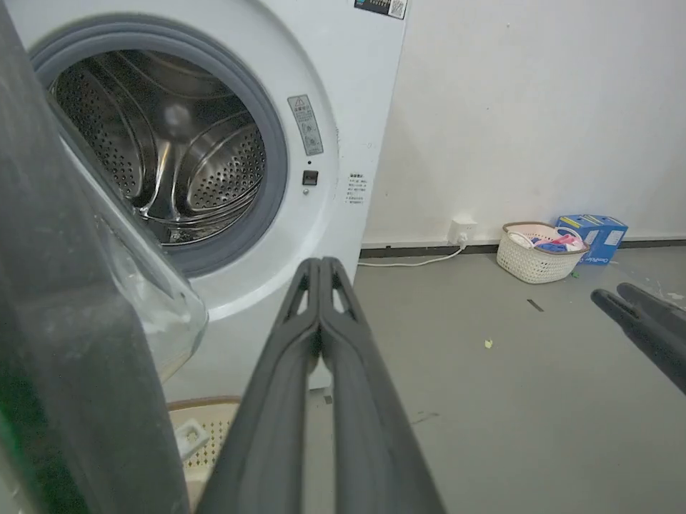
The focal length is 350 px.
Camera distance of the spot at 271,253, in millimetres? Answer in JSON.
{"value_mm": 540}
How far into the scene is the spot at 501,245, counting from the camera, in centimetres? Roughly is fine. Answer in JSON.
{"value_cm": 138}
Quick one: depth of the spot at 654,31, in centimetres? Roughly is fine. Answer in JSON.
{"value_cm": 110}
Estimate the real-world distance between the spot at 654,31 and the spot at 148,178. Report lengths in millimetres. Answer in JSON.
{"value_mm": 1604}
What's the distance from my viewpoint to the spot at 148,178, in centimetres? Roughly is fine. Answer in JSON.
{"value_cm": 76}
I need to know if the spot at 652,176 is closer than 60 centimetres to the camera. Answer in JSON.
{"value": false}
